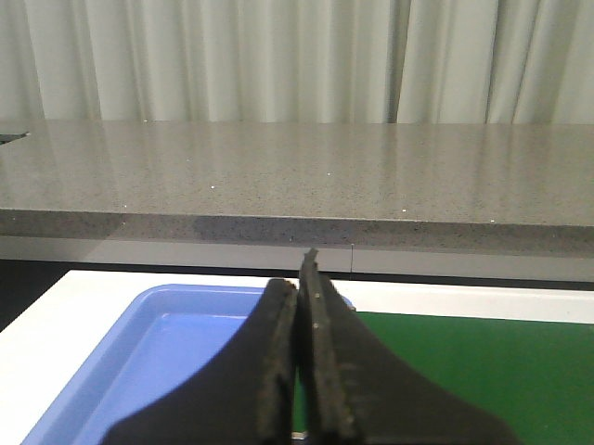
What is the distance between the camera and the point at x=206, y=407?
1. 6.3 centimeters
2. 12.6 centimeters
1.
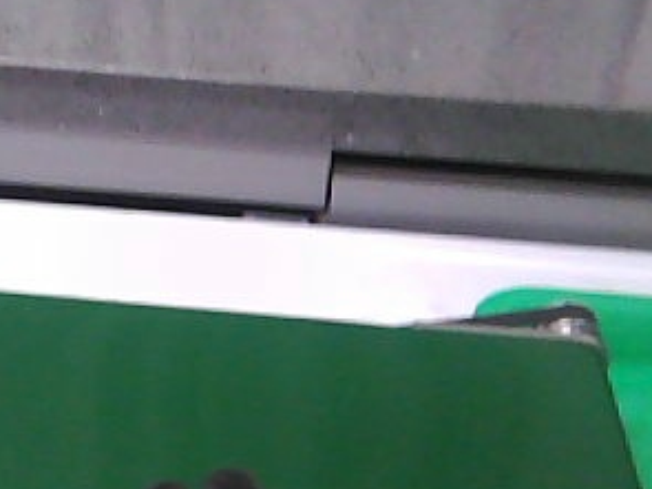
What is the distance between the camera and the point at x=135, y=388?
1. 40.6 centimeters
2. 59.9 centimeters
1.
